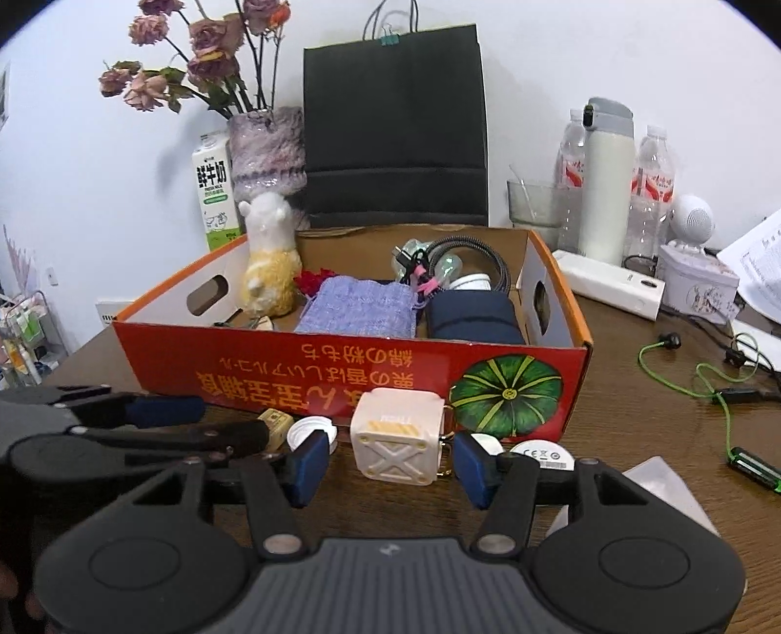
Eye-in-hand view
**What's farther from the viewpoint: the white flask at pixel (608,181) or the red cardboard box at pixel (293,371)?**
The white flask.

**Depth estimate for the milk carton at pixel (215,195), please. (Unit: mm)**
530 millimetres.

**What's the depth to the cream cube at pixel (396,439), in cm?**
16.5 centimetres.

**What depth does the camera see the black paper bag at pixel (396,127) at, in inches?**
16.0 inches.

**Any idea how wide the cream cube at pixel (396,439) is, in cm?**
4.2 centimetres.

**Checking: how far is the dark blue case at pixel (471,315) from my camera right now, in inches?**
9.8 inches.

